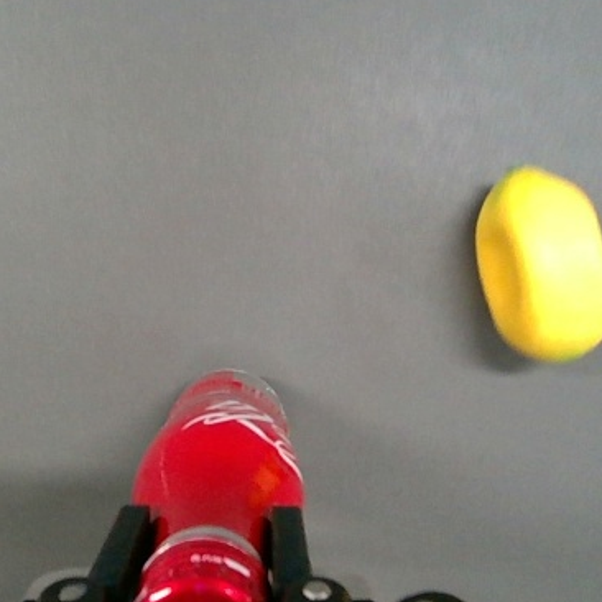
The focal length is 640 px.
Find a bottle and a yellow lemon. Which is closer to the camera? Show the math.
Bottle: pixel (221, 464), depth ≈ 15.9 cm
Yellow lemon: pixel (546, 275), depth ≈ 26.3 cm
Compare the depths: 15.9 < 26.3
Closer to the camera: bottle
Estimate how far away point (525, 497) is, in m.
0.310
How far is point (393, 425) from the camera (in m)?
0.309
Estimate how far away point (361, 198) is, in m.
0.304
